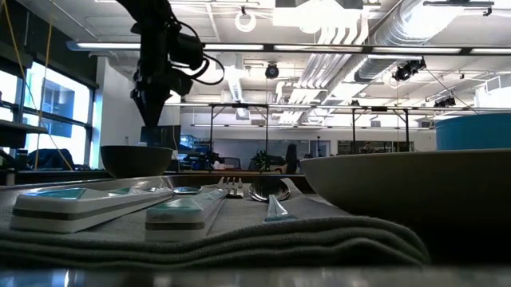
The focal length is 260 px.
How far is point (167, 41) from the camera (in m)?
0.564
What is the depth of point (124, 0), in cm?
53.2
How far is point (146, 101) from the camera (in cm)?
51.8
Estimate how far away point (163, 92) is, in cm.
52.0
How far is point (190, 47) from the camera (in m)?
0.586
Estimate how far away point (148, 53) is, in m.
0.537
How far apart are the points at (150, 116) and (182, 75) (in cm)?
11.9
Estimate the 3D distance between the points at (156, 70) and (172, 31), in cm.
15.2
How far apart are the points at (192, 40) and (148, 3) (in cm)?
11.1
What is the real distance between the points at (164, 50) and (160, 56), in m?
0.016
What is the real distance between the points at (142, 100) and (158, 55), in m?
0.105
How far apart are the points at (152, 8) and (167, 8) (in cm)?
3.1
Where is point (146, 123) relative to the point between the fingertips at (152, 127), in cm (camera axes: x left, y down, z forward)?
1.7, -0.9, 1.1
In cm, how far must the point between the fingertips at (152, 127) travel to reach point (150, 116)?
3.5
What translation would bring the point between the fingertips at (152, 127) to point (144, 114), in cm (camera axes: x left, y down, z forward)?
2.1, -2.9, 1.2
